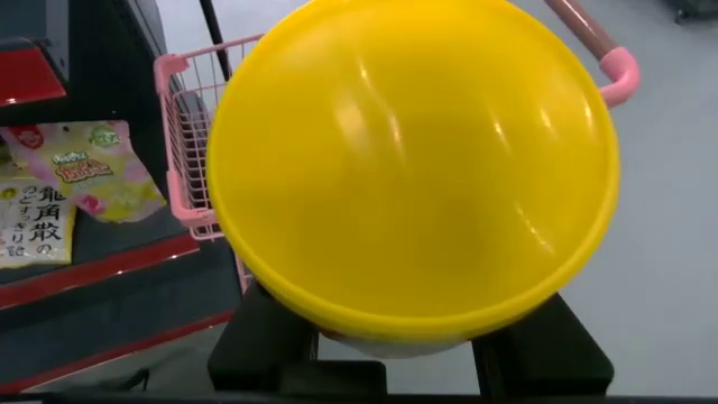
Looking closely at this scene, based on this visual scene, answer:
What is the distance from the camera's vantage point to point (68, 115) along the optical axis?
0.704 m

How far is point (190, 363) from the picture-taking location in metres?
1.024

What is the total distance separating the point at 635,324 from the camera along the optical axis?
45.37 inches

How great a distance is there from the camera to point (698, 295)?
120.4 centimetres

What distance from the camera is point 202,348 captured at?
1.037 meters

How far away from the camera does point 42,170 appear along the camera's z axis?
56.2 centimetres

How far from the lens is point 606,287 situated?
4.020 feet

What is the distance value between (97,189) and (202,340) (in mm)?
608

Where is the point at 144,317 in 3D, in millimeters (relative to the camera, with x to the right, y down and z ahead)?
(-570, 300, 980)

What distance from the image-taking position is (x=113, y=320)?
0.968 metres

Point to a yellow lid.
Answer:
(410, 168)

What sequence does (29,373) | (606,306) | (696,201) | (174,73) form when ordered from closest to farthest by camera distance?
(174,73) → (29,373) → (606,306) → (696,201)

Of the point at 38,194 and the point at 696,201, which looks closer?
the point at 38,194

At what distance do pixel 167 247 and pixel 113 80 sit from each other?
0.326m

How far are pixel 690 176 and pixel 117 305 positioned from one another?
2178mm

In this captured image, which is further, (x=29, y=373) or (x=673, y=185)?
(x=673, y=185)

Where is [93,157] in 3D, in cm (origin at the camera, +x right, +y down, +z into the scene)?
(-40.2, -7.2, 55.7)

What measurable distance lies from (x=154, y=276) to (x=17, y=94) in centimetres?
80.0
